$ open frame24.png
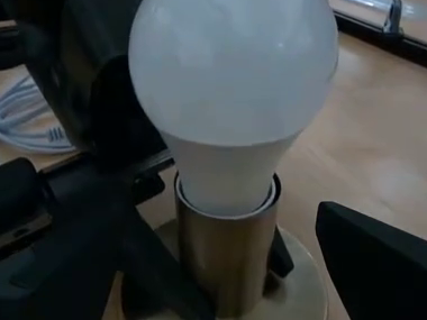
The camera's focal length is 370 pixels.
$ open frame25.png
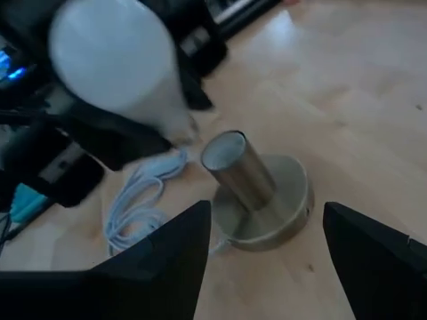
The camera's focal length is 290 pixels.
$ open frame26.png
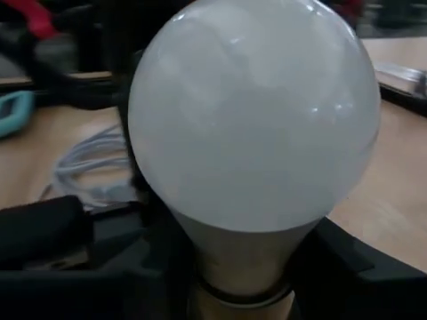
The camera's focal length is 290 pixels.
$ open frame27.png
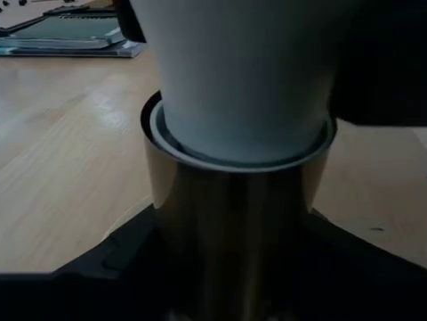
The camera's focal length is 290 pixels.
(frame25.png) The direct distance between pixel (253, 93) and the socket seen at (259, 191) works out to 21.8 centimeters.
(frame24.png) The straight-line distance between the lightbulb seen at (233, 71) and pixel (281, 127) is 2.0 centimeters.
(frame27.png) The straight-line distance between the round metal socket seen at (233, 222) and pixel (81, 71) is 30.9 centimeters.
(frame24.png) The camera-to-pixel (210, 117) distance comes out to 9.5 centimeters.
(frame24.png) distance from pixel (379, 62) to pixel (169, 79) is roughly 42.3 centimeters
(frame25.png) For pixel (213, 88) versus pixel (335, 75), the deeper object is pixel (213, 88).
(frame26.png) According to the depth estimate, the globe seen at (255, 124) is 5.6 centimeters from the camera.
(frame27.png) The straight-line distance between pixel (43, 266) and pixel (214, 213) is 9.7 centimeters.
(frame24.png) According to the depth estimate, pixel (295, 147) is 30.0 centimeters from the camera.
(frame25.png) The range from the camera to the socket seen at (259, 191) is 23.3 centimeters.
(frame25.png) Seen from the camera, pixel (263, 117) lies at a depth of 36.1 centimeters.
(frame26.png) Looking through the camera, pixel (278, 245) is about 6.7 centimeters away.
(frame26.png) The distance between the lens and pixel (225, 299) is 8.7 centimeters.
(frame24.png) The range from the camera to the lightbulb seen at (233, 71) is 9.1 centimeters.
